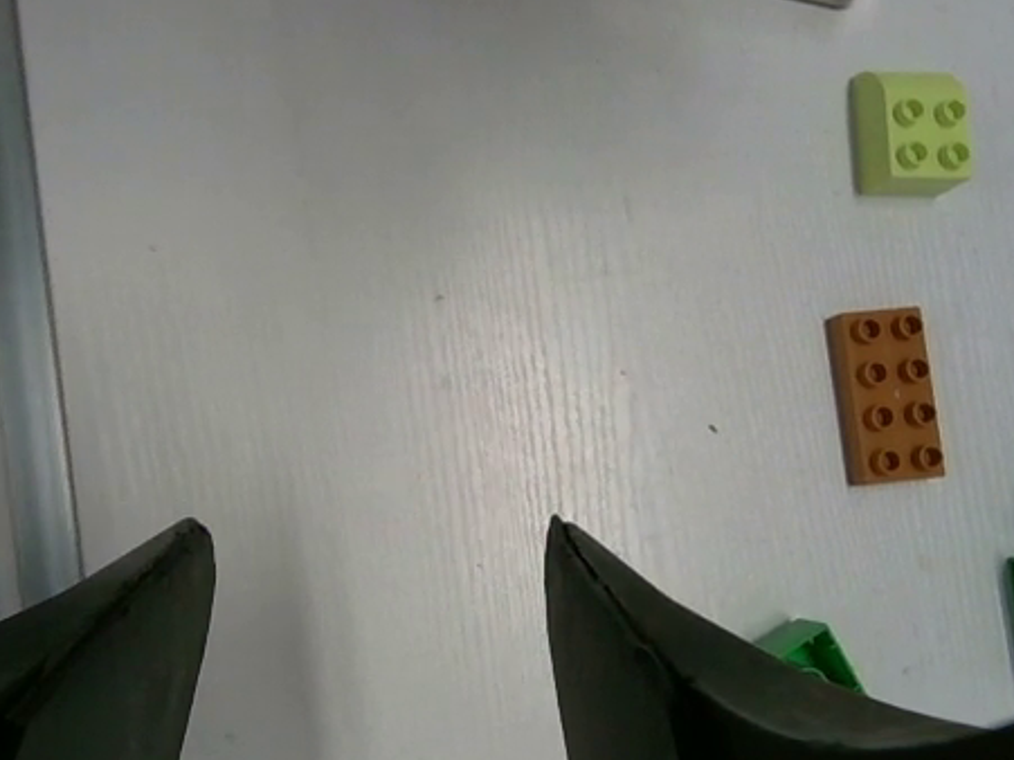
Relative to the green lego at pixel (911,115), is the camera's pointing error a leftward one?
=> yes
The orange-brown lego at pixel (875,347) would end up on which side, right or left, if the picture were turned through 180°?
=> left
